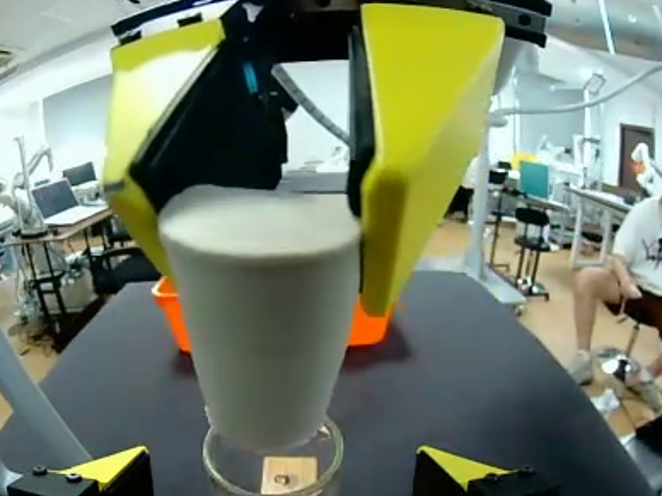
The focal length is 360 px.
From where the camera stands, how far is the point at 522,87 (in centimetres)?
494.5

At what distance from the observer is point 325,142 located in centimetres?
496.9

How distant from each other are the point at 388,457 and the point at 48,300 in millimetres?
2522

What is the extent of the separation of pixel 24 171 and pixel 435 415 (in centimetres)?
313.7

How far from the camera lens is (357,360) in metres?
0.412

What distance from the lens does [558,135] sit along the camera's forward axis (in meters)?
5.116

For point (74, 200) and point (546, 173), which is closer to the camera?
point (74, 200)

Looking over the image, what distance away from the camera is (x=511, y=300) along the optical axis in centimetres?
210.4

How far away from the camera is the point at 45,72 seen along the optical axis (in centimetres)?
311.0

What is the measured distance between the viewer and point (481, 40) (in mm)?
83

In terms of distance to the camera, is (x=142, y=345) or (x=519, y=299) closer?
(x=142, y=345)

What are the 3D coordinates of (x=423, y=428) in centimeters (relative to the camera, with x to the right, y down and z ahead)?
(9.3, 16.5, 30.4)

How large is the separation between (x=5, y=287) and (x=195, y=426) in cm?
415.4

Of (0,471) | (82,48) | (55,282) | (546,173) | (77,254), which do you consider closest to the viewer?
(0,471)

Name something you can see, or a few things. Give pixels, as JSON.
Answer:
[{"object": "cream stopper", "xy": [263, 329]}]

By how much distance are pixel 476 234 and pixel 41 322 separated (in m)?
3.182

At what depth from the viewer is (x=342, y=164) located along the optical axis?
2712 mm

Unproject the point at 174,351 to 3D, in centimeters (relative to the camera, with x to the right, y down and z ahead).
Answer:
(-19.9, 12.9, 41.7)
